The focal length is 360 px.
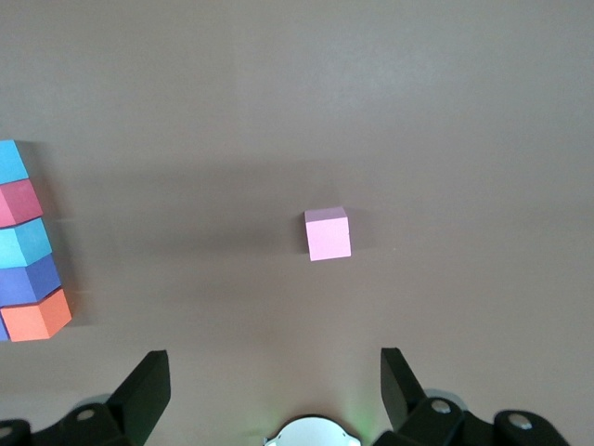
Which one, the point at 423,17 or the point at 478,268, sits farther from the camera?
the point at 478,268

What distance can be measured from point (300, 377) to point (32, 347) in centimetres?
49.4

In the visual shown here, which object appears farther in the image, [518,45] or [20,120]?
[20,120]

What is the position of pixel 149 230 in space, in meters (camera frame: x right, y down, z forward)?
(-0.243, 0.010, 0.582)

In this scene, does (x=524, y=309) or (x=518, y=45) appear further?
(x=524, y=309)

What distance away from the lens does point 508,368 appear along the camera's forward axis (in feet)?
2.14

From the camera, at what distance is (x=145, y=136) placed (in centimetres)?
53.7

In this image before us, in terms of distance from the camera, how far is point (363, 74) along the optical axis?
50.8cm

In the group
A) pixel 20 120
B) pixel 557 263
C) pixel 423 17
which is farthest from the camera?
pixel 557 263

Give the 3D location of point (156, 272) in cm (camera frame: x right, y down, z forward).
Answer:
(-24.1, 8.1, 60.4)

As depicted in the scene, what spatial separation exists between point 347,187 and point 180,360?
0.43 m

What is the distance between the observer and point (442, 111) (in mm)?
522

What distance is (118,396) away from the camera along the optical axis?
114 millimetres

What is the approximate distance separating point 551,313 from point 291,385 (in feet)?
1.57

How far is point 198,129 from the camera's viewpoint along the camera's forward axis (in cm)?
53.4

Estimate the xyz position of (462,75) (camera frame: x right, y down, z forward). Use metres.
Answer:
(0.232, -0.212, 0.507)

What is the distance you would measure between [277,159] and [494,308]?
45.0 centimetres

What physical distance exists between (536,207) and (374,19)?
380 mm

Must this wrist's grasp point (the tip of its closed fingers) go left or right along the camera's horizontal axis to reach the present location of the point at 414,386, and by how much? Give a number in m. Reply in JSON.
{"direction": "right", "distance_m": 0.049}

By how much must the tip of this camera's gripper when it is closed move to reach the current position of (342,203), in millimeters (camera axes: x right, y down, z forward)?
(79, -93, 401)

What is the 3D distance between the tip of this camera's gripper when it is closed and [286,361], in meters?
0.53

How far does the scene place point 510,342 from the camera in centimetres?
63.6

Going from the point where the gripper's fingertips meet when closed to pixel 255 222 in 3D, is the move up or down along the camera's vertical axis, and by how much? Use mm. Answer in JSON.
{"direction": "up", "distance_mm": 63}

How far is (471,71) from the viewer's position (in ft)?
1.66

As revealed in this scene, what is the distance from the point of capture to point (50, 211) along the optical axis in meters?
0.57

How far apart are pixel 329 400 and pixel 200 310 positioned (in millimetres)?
298

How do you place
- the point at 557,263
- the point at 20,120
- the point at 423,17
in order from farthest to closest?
the point at 557,263 → the point at 20,120 → the point at 423,17
